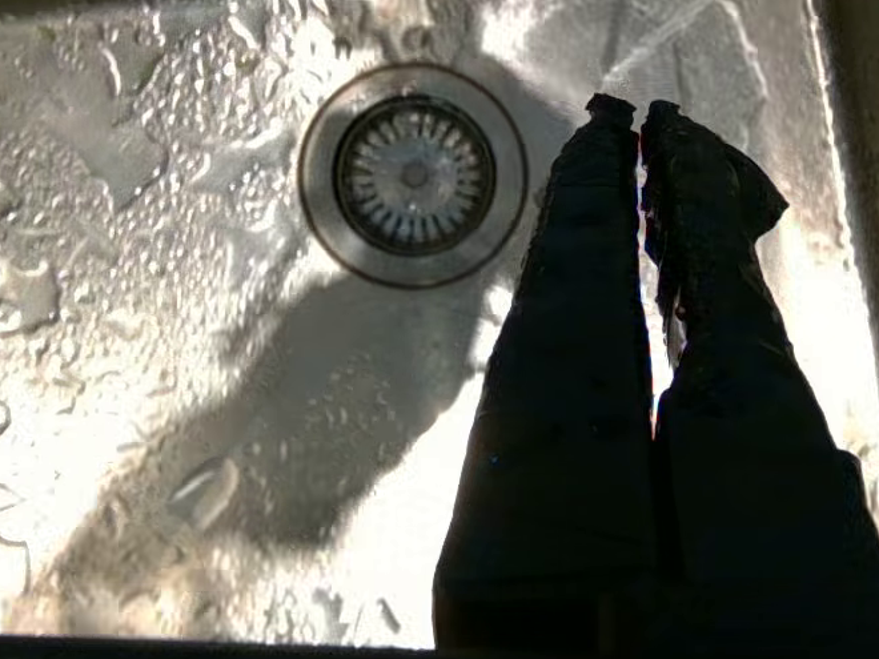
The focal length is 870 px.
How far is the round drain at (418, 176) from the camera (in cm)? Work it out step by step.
Real size ≈ 11.1 cm
Opposite edges: (301, 176), (525, 176)
Size in the image = 525 - 301 = 224 px
Depth = focal length · real size / size in the image = 870 · 11.1 / 224 = 43.1 cm
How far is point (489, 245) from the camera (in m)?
0.440
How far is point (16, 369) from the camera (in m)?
0.410
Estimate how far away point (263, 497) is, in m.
0.424
